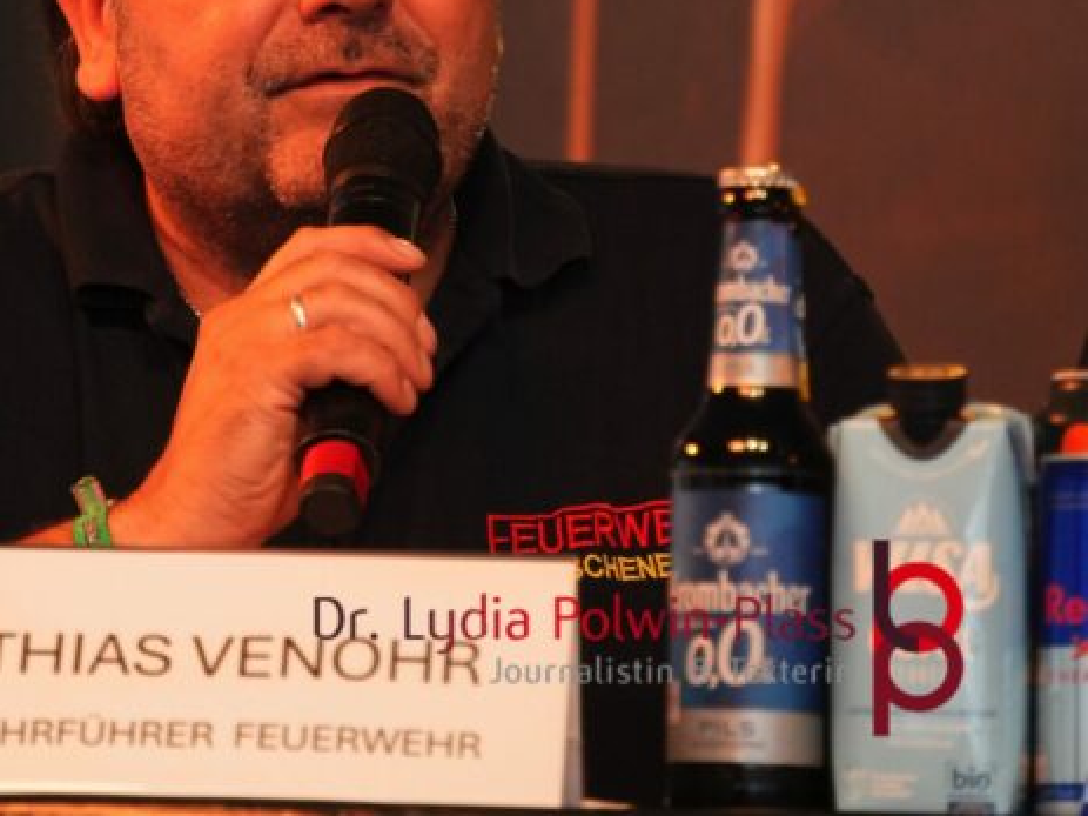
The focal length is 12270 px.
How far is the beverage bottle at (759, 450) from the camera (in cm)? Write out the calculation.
Edge pixels: (759, 168), (747, 806)
Physical size ≈ 23.6 cm
Size in pixels = √((759 - 747)² + (806 - 168)²) = 638 px
Distance from the camera = focal length · physical size / size in pixels = 12270 · 23.6 / 638 = 453.9 cm
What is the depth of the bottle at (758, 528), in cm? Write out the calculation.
Edge pixels: (754, 167), (746, 808)
Physical size ≈ 23.7 cm
Size in pixels = √((754 - 746)² + (808 - 167)²) = 641 px
Distance from the camera = focal length · physical size / size in pixels = 12270 · 23.7 / 641 = 453.7 cm
